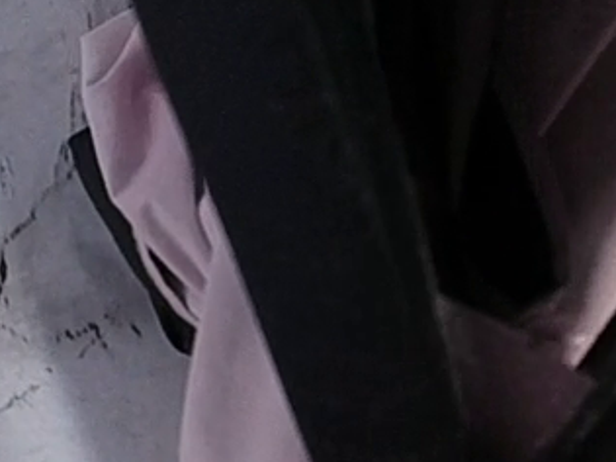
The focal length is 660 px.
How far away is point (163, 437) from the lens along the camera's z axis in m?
0.105

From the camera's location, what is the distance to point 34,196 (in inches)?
4.39

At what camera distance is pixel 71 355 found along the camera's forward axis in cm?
10.6

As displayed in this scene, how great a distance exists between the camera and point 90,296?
109 millimetres

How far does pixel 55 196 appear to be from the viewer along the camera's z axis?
112mm

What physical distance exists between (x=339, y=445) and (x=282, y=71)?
0.78 inches

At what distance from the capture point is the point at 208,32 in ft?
0.099

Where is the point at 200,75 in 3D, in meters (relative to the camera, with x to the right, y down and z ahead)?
(-0.005, -0.007, 0.031)

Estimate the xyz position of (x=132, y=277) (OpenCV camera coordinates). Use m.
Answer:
(-0.030, 0.008, 0.111)

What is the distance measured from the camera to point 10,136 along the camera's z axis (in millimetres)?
113

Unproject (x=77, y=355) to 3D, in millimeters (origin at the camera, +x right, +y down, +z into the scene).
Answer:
(-39, 21, 106)

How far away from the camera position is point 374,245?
30 mm

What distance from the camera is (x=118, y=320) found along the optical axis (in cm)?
10.9
